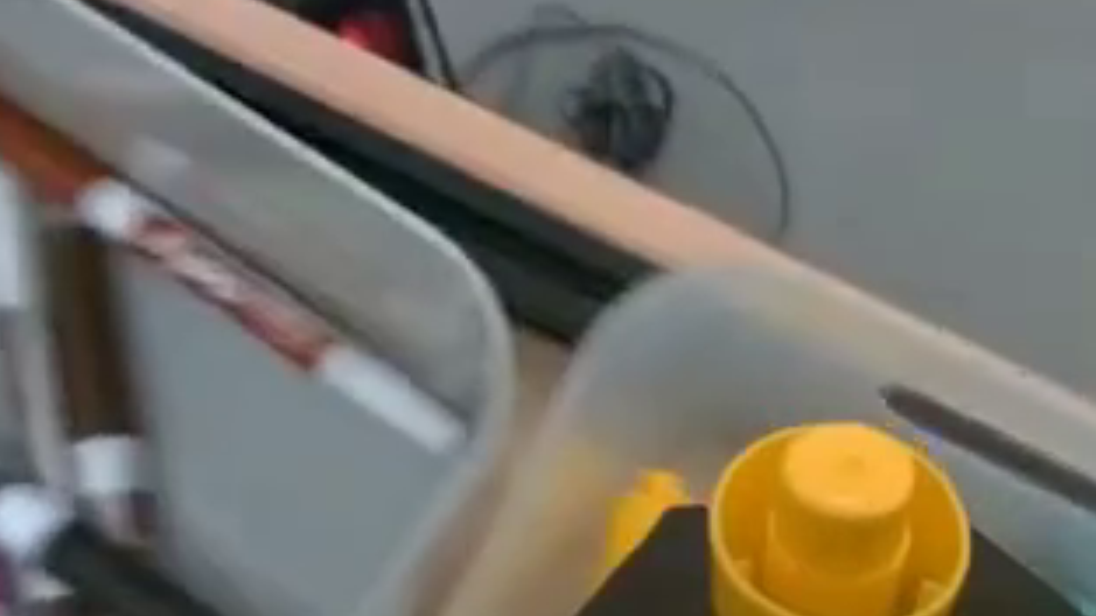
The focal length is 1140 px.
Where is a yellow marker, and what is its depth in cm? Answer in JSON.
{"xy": [842, 526], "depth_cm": 7.5}
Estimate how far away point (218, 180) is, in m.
0.213
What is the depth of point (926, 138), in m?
1.201
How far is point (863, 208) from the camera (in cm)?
117.6
